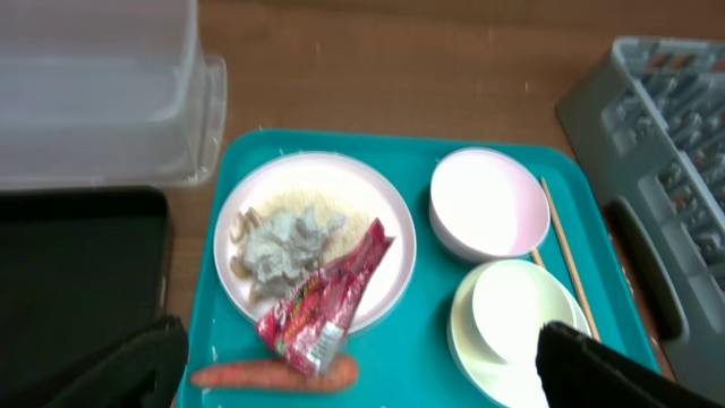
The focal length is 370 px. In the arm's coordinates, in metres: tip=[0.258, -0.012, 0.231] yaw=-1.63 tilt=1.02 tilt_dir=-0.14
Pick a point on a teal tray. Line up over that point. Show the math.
Teal tray: at (411, 377)
Spot straight below the gripper: (322, 401)
Offset right in the image ≈ 0.074 m
Offset up in the image ≈ 0.018 m
Image right, in the arm's axes = (cos(yaw), sin(yaw)) = (cos(-1.63), sin(-1.63)) = (-0.059, -0.998)
Image up, in the arm's axes = (-sin(yaw), cos(yaw)) = (0.998, -0.059)
Move = offset right × image right + offset up × image up = 0.074 × (-0.059, -0.998) + 0.018 × (0.998, -0.059) = (0.014, -0.075) m
Goal = tip + move = (0.258, -0.012) + (0.014, -0.075) = (0.272, -0.087) m
Length of the move = √(0.014² + (-0.075)²) = 0.076 m
Lined up before moving (within 0.02 m)? 0.076 ≥ 0.02, so no
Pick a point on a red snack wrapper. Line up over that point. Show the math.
Red snack wrapper: at (303, 328)
Spot straight below the gripper: (322, 401)
Offset right in the image ≈ -0.020 m
Offset up in the image ≈ 0.048 m
Image right, in the arm's axes = (cos(yaw), sin(yaw)) = (cos(-1.63), sin(-1.63)) = (-0.059, -0.998)
Image up, in the arm's axes = (-sin(yaw), cos(yaw)) = (0.998, -0.059)
Move = offset right × image right + offset up × image up = -0.020 × (-0.059, -0.998) + 0.048 × (0.998, -0.059) = (0.049, 0.017) m
Goal = tip + move = (0.258, -0.012) + (0.049, 0.017) = (0.307, 0.005) m
Length of the move = √(0.049² + 0.017²) = 0.052 m
Lined up before moving (within 0.02 m)? 0.052 ≥ 0.02, so no
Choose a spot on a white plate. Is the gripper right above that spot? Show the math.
White plate: at (331, 173)
Spot straight below the gripper: (322, 401)
Offset right in the image ≈ -0.006 m (measured parallel to the ground, though from here the point appears right of the landing spot)
Offset up in the image ≈ 0.209 m
Image right, in the arm's axes = (cos(yaw), sin(yaw)) = (cos(-1.63), sin(-1.63)) = (-0.059, -0.998)
Image up, in the arm's axes = (-sin(yaw), cos(yaw)) = (0.998, -0.059)
Move = offset right × image right + offset up × image up = -0.006 × (-0.059, -0.998) + 0.209 × (0.998, -0.059) = (0.209, -0.006) m
Goal = tip + move = (0.258, -0.012) + (0.209, -0.006) = (0.467, -0.018) m
Length of the move = √(0.209² + (-0.006)²) = 0.209 m
Lined up (within 0.02 m)? 0.209 ≥ 0.02, so no
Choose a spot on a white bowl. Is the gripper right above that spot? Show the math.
White bowl: at (519, 300)
Spot straight below the gripper: (322, 401)
Offset right in the image ≈ 0.134 m
Offset up in the image ≈ 0.061 m
Image right, in the arm's axes = (cos(yaw), sin(yaw)) = (cos(-1.63), sin(-1.63)) = (-0.059, -0.998)
Image up, in the arm's axes = (-sin(yaw), cos(yaw)) = (0.998, -0.059)
Move = offset right × image right + offset up × image up = 0.134 × (-0.059, -0.998) + 0.061 × (0.998, -0.059) = (0.053, -0.137) m
Goal = tip + move = (0.258, -0.012) + (0.053, -0.137) = (0.311, -0.149) m
Length of the move = √(0.053² + (-0.137)²) = 0.147 m
Lined up (within 0.02 m)? 0.147 ≥ 0.02, so no
